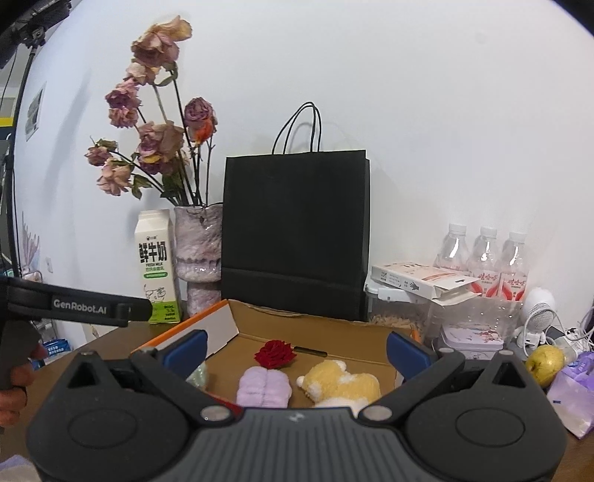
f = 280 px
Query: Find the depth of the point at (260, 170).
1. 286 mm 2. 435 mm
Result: 2
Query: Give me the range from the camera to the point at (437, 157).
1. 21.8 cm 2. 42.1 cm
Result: 2
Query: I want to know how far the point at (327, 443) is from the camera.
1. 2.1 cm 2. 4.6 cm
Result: 2
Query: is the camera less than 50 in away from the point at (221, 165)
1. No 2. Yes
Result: 2
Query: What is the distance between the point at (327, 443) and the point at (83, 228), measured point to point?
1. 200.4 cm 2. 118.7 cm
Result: 2
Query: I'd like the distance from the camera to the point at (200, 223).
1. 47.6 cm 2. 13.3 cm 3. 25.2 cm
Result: 1
